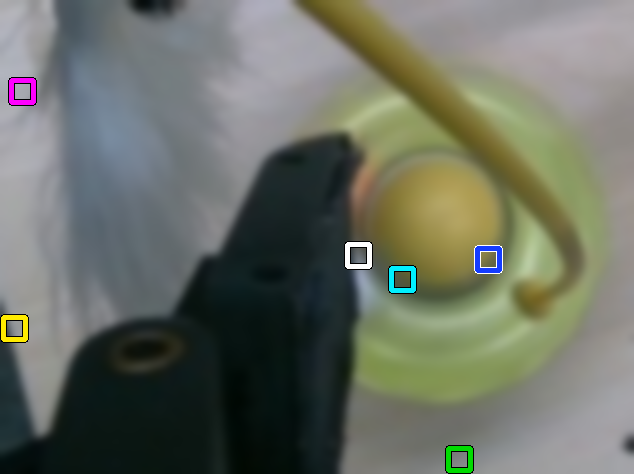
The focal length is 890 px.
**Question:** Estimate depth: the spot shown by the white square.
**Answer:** 221 millimeters

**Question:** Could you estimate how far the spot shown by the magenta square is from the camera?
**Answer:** 285 millimeters

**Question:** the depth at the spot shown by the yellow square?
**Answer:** 274 millimeters

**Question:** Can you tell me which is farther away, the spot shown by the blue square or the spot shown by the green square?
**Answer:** The spot shown by the green square

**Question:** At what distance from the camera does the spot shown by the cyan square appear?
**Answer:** 218 millimeters

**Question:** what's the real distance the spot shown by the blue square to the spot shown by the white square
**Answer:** 32 millimeters

